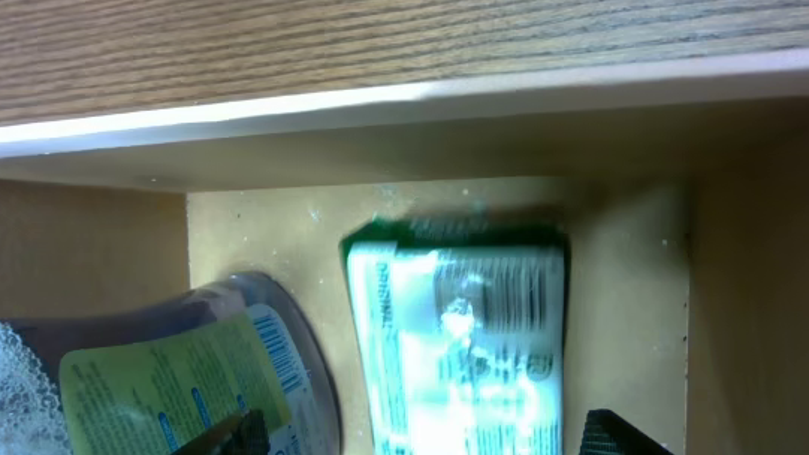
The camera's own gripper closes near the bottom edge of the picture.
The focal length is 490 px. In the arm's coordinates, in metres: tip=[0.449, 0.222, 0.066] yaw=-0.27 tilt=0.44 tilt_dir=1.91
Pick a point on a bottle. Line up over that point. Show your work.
Bottle: pixel (80, 397)
Spot straight below the gripper: (442, 396)
Offset right in the image ≈ -0.075 m
Offset up in the image ≈ 0.004 m
Image right, in the arm's axes = (cos(yaw), sin(yaw)) = (cos(-0.27), sin(-0.27)) = (0.964, -0.267)
Image up, in the arm's axes = (-sin(yaw), cos(yaw)) = (0.267, 0.964)
Move = offset right × image right + offset up × image up = -0.075 × (0.964, -0.267) + 0.004 × (0.267, 0.964) = (-0.071, 0.024) m
Target = tip + move = (0.449, 0.222) + (-0.071, 0.024) = (0.378, 0.246) m
Length of the move = √((-0.071)² + 0.024²) = 0.075 m
Lined up to begin with (within 0.02 m)? 0.075 ≥ 0.02, so no
